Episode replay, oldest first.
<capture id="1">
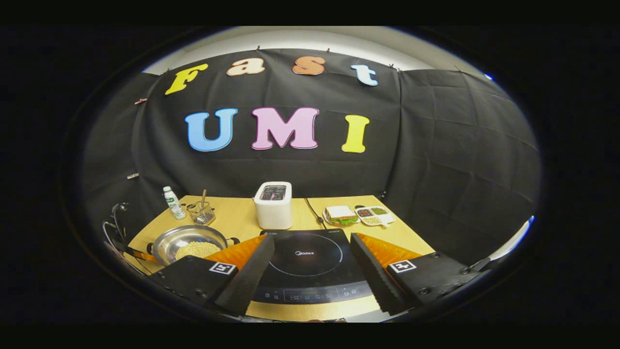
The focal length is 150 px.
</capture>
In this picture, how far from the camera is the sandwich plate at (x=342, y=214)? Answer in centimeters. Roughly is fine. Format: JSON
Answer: {"answer_cm": 55}
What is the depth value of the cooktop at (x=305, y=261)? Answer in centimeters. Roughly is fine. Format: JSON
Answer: {"answer_cm": 32}
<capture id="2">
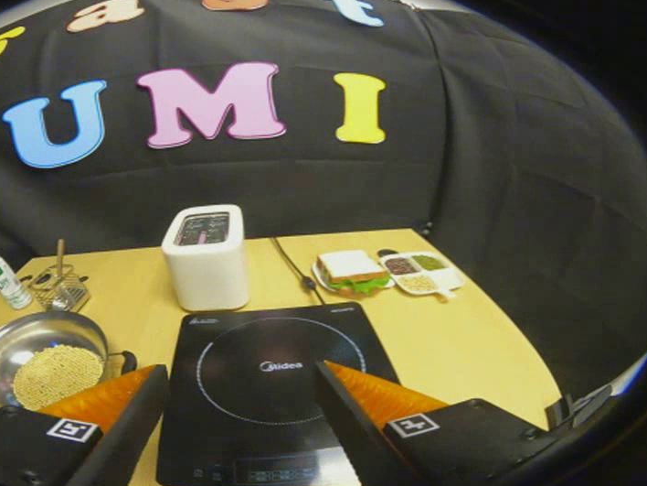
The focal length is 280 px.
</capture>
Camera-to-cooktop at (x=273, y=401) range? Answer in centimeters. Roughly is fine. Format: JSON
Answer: {"answer_cm": 24}
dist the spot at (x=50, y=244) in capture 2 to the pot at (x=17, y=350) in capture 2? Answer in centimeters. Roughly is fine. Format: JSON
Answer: {"answer_cm": 51}
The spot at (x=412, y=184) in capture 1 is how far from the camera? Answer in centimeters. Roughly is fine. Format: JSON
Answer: {"answer_cm": 79}
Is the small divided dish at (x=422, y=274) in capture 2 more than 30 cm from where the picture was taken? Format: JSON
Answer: {"answer": true}
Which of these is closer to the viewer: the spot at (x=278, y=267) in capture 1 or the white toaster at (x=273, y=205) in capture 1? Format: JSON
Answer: {"answer": "spot at (x=278, y=267) in capture 1"}
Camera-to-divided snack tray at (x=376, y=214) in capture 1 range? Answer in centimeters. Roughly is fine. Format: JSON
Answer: {"answer_cm": 58}
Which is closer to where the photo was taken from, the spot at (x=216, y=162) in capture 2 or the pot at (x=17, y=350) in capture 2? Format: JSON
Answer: {"answer": "pot at (x=17, y=350) in capture 2"}
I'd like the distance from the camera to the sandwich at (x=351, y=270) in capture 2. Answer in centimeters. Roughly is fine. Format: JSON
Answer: {"answer_cm": 50}
